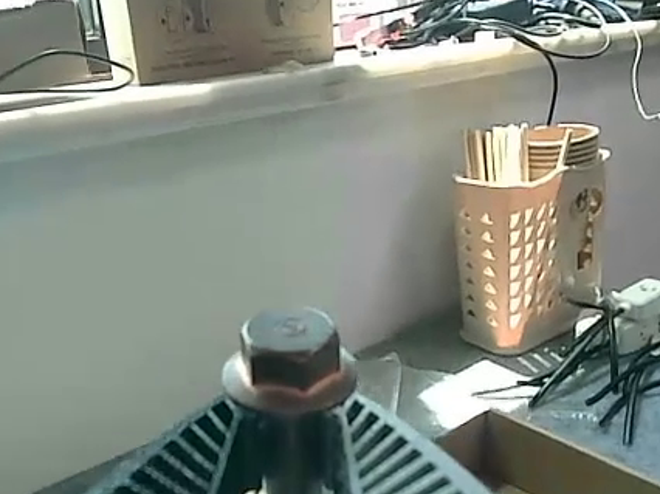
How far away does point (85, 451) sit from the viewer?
518 millimetres

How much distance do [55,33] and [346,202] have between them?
27.5 cm

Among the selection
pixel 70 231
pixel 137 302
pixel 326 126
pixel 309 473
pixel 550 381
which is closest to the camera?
pixel 309 473

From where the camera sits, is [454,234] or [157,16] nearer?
[157,16]

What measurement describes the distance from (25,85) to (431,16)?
0.40 m

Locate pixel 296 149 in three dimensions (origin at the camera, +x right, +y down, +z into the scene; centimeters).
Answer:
(-2.8, -8.1, 58.5)

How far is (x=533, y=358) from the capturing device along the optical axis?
62.4cm

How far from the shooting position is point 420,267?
706 mm

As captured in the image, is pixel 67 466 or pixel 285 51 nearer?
pixel 67 466

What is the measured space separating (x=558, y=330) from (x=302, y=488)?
0.60 m

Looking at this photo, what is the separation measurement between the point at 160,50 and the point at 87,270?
168mm

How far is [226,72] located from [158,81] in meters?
0.06

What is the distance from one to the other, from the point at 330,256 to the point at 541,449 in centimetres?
26.7

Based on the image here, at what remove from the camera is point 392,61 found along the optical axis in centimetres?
59.7

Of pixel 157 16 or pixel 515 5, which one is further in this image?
pixel 515 5

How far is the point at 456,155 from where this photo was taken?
702mm

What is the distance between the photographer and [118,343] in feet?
1.70

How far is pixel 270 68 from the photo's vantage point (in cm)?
56.1

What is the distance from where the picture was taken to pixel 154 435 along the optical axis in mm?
553

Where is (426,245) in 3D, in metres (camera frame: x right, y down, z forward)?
(0.097, -0.001, 0.704)

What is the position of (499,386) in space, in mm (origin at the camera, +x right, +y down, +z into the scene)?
(142, 116, 582)

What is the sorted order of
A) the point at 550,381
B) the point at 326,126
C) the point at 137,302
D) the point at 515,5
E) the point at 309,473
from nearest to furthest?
the point at 309,473
the point at 137,302
the point at 550,381
the point at 326,126
the point at 515,5

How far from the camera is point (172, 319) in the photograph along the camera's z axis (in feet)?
1.78
